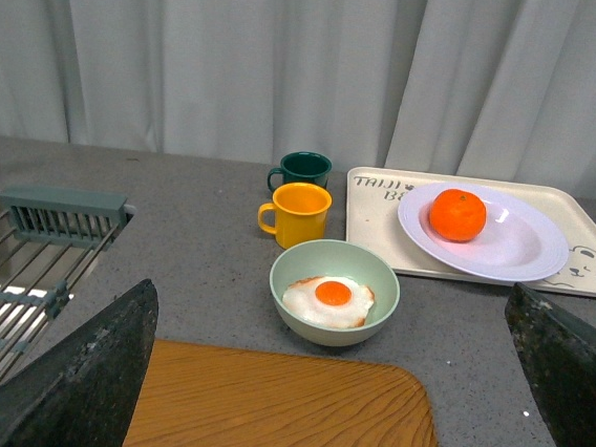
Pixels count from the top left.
Compare point <62, 412> with the sink rack at <19, 276>: which one is closer to the camera? Tell me briefly. The closer one is point <62, 412>.
Tell me the distance from the viewpoint to point <20, 98>. Tell me briefly. Its depth is about 75.6 cm.
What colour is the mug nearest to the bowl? Yellow-orange
Checking: how far is point <520, 237> from the sink rack at <19, 276>? Tell me briefly. 72.6 cm
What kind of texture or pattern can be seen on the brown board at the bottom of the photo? It has a wood-grain pattern of darker streaks.
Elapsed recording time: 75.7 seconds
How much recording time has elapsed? The elapsed recording time is 75.7 seconds.
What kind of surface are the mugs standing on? They are standing on a grey, speckled countertop-like surface.
